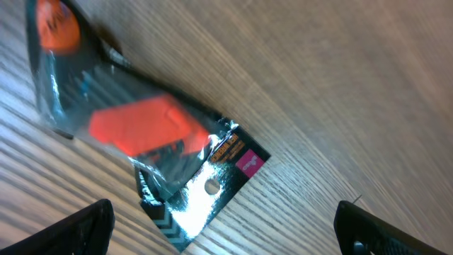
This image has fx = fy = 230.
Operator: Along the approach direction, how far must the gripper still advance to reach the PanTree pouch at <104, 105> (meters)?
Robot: About 0.027 m, forward only.
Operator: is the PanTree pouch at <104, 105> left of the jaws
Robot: yes
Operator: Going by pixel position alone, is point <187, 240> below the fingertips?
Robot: Yes.
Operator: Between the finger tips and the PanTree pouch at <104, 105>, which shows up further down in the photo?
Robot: The finger tips are further down in the photo.
